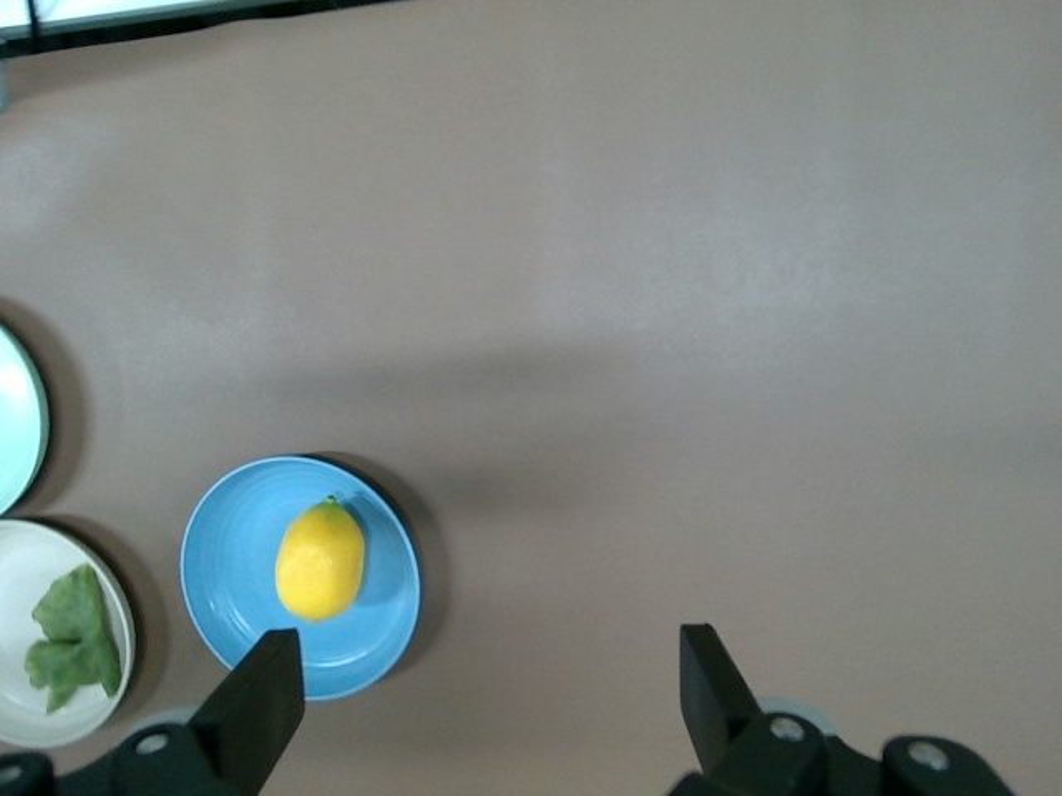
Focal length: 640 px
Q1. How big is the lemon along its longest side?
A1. roughly 8.5 centimeters

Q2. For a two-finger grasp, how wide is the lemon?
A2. roughly 6.0 centimeters

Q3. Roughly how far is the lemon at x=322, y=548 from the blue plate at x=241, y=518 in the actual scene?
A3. roughly 10.7 centimeters

